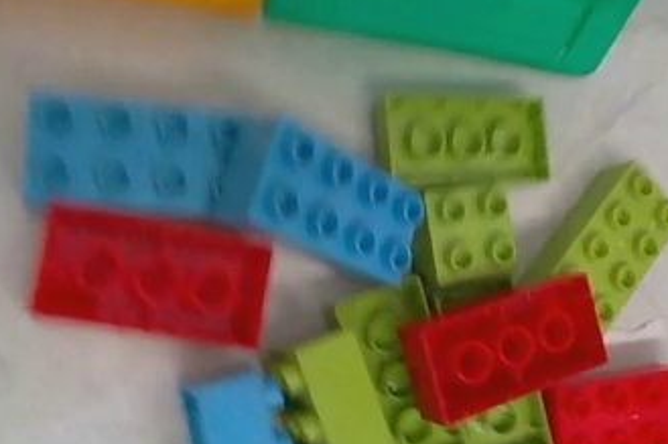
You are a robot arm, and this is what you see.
Question: If you cut the photo vertically between the lime green brick at pixel (624, 219) and the blue brick at pixel (293, 185), would the blue brick at pixel (293, 185) be on the right-hand piece?
Options: no | yes
Answer: no

Question: Which way in the image would the blue brick at pixel (293, 185) need to slide to cover the lime green brick at pixel (624, 219), left or right?
Options: left | right
Answer: right

